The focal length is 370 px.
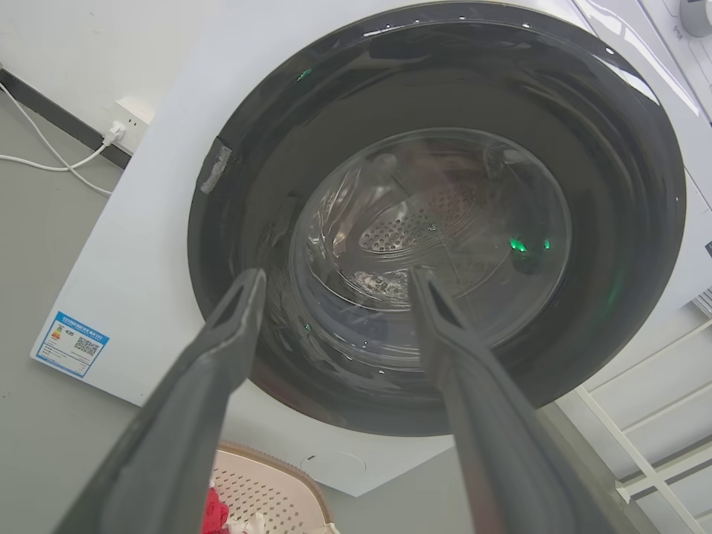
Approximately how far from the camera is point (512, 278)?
458 mm

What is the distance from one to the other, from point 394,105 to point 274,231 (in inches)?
6.61

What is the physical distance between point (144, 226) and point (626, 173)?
48.2 cm

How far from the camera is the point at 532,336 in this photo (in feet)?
1.482

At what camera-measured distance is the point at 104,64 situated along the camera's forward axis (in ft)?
2.677

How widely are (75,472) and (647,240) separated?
0.737m

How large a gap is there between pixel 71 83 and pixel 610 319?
1192 mm

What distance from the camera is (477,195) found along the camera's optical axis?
0.413 meters

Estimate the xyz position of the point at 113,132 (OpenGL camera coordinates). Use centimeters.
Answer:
(-63.5, 35.2, -90.1)

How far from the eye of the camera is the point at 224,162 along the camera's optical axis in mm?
310

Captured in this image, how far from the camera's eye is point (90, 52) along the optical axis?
798 millimetres

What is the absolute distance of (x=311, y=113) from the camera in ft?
0.994

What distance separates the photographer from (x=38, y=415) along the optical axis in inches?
18.59

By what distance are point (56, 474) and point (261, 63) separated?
56.0 cm

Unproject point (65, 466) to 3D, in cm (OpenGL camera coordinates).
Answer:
(-38.5, -26.5, -45.7)

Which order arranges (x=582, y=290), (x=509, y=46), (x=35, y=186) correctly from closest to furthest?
1. (x=509, y=46)
2. (x=582, y=290)
3. (x=35, y=186)

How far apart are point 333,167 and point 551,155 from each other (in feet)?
0.675

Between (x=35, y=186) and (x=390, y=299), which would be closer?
(x=390, y=299)

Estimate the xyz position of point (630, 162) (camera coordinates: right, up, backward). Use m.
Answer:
(0.252, 0.097, -0.332)

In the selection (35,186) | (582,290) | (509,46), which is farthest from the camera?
(35,186)

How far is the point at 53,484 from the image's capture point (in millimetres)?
437

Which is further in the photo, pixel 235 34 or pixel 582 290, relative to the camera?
pixel 582 290

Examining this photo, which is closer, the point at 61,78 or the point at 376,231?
the point at 376,231
